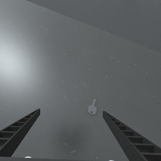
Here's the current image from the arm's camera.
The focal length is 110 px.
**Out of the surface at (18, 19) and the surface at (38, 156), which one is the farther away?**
the surface at (18, 19)

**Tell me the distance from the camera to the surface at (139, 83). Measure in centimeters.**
33.3 centimeters

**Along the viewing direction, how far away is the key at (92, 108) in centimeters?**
28.5 centimeters

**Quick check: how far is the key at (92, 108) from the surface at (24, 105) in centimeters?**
18.3 centimeters

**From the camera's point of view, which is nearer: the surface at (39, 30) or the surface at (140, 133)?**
the surface at (140, 133)

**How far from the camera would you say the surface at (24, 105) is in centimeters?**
27.4 centimeters

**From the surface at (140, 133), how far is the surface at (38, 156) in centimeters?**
24.6 centimeters

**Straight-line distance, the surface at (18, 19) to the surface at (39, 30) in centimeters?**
11.5 centimeters

